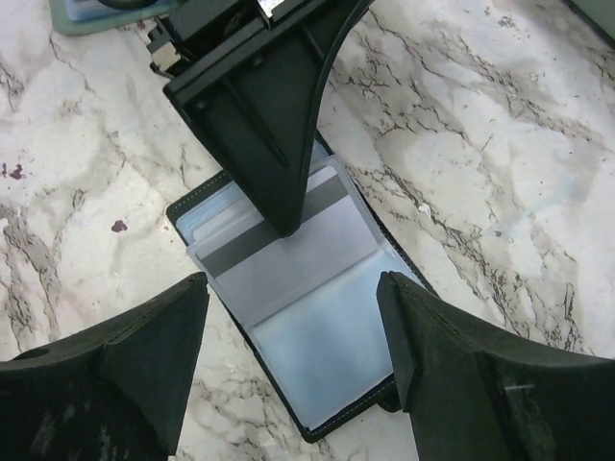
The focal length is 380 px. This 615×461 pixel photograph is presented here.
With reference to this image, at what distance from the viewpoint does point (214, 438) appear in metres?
0.213

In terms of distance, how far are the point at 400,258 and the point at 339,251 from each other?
0.036m

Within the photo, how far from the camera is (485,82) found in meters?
0.234

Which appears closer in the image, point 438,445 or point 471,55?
point 438,445

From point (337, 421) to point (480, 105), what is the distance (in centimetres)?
20.4

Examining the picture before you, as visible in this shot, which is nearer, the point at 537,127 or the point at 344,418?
the point at 344,418

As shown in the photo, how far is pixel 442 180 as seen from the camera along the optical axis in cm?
22.7

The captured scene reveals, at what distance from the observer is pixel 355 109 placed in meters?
0.235

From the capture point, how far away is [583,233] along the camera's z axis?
219 millimetres

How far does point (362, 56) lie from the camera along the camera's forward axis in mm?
240

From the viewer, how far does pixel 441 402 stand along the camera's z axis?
9.0cm

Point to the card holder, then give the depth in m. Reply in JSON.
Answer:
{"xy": [327, 355], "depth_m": 0.210}

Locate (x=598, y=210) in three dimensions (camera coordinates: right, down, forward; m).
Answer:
(0.170, -0.013, 0.220)

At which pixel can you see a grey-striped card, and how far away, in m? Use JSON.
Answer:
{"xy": [235, 252], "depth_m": 0.214}

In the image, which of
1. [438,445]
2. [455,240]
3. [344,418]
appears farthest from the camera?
[455,240]

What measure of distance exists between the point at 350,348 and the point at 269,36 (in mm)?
160

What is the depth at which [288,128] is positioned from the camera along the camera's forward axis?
169mm

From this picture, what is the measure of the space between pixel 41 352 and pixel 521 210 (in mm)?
235

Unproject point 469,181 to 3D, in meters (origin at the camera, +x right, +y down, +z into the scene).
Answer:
(0.096, -0.032, 0.226)
